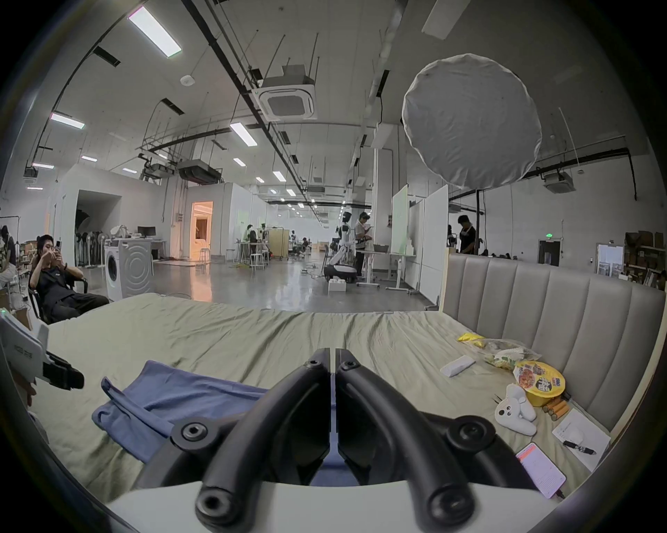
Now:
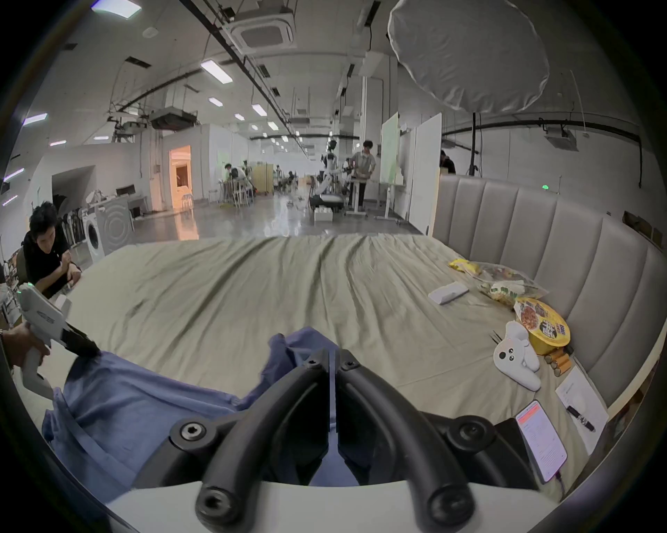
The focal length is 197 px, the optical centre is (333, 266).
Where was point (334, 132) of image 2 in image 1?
[347, 201]
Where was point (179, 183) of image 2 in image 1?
[198, 235]
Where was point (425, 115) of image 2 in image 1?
[431, 180]
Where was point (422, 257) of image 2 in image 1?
[434, 334]
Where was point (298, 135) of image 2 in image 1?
[313, 203]
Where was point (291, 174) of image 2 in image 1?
[305, 240]
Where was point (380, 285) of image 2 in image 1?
[399, 363]
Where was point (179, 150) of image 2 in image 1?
[202, 203]
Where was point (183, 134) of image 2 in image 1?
[207, 189]
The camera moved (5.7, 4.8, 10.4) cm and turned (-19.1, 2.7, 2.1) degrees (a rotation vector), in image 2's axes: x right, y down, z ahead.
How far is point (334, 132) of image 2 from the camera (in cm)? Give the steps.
Match in image 1: (347, 201)
Lens distortion: too large to triangulate
Estimated depth ≈ 602.3 cm
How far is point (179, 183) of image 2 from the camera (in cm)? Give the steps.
Match in image 1: (198, 235)
Lens distortion: too large to triangulate
Estimated depth ≈ 535.2 cm
